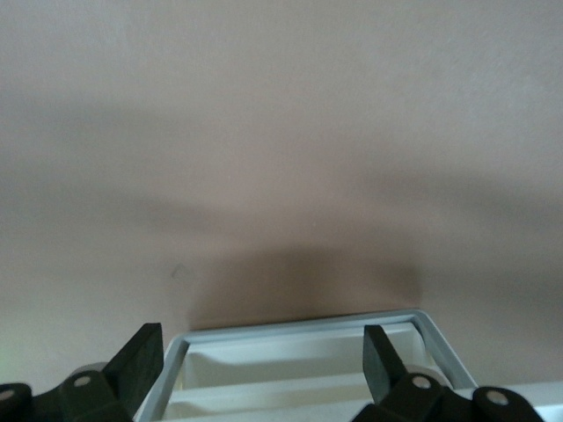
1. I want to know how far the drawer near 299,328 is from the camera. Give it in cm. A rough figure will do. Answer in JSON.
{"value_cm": 37}
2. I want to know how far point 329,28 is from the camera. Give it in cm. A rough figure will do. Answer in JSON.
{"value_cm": 29}
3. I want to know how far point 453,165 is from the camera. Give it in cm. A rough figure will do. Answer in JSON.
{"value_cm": 32}
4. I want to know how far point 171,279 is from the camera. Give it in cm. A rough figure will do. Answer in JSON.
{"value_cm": 37}
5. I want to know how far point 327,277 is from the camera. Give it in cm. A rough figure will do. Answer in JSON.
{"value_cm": 37}
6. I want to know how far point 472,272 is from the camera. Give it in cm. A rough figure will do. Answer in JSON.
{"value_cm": 36}
